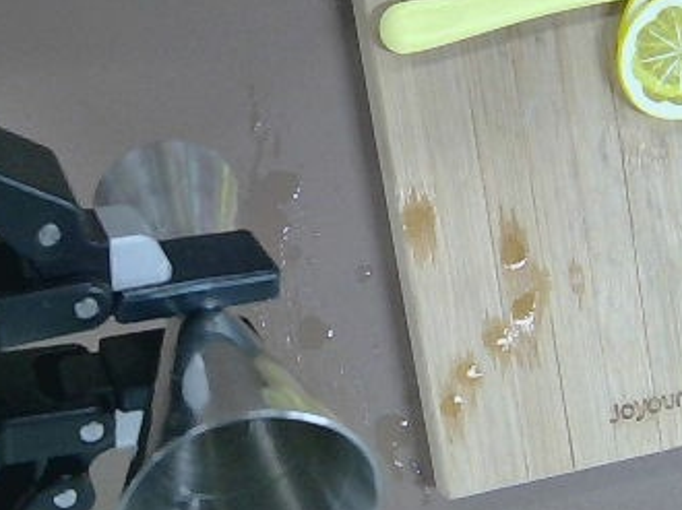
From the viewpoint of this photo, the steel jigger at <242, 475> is 7.5 inches away.
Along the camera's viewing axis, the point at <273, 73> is 17.0 inches out.
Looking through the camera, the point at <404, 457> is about 18.4 inches away.
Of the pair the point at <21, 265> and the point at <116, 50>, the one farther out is the point at <116, 50>.
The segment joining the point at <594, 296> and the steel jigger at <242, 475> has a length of 12.0 inches.
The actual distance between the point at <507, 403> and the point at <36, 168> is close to 12.6 inches.
